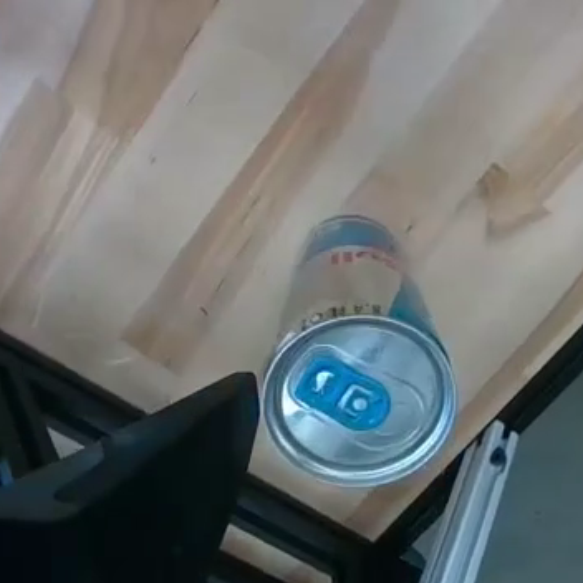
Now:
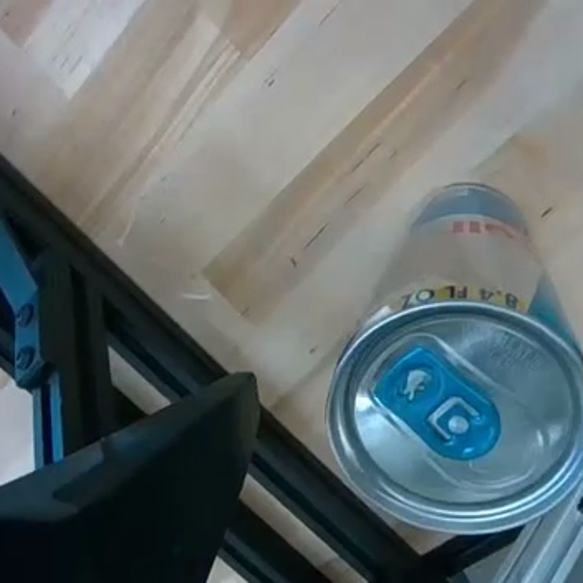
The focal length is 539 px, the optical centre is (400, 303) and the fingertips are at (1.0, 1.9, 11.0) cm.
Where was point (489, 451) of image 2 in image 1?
[386, 417]
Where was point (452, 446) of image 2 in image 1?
[360, 420]
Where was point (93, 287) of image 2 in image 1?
[18, 374]
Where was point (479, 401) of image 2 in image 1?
[370, 384]
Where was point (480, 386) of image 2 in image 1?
[369, 373]
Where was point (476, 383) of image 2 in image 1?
[365, 372]
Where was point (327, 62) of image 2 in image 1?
[200, 134]
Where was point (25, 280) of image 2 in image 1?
out of view
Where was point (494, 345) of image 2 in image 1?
[373, 342]
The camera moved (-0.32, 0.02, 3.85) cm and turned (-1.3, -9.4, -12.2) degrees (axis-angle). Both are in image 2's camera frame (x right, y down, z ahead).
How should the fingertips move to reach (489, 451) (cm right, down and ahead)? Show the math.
Same point in image 1: (386, 417)
Lens distortion: small
Without the rotation = (386, 417) rotated by (1.3, 9.4, 12.2) degrees = (451, 409)
Parallax in y = 409 - 451 = -42 px
Pixels from centre = 409 - 303 = 106 px
Depth = (focal length · move down - pixels from centre · move ahead) / parallax = (539 · 0.02 - 106 · 3.85) / (-42) = (10.78 - 408.1) / (-42) = -397.32 / (-42) = 9.5 cm
Right of the camera = (x - centre x) · depth / focal length = (489 - 400) · 9.5 / 539 = 1.6 cm
Down from the camera = (y - centre y) · depth / focal length = (451 - 303) · 9.5 / 539 = 2.6 cm
Offset = (right, down, depth) - fingertips = (1.6, 2.6, 9.5) - (1.0, 1.9, 11.0) = (0.6, 0.7, -1.5) cm
Between the fingers? yes
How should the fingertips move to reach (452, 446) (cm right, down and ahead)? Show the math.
Same point in image 1: (360, 420)
Lens distortion: small
Without the rotation = (360, 420) rotated by (1.3, 9.4, 12.2) degrees = (426, 405)
Parallax in y = 405 - 446 = -41 px
Pixels from centre = 405 - 303 = 102 px
Depth = (focal length · move down - pixels from centre · move ahead) / parallax = (539 · 0.02 - 102 · 3.85) / (-41) = (10.78 - 392.7) / (-41) = -381.92 / (-41) = 9.3 cm
Right of the camera = (x - centre x) · depth / focal length = (452 - 400) · 9.3 / 539 = 0.9 cm
Down from the camera = (y - centre y) · depth / focal length = (446 - 303) · 9.3 / 539 = 2.5 cm
Offset = (right, down, depth) - fingertips = (0.9, 2.5, 9.3) - (1.0, 1.9, 11.0) = (-0.1, 0.6, -1.7) cm
Between the fingers? yes
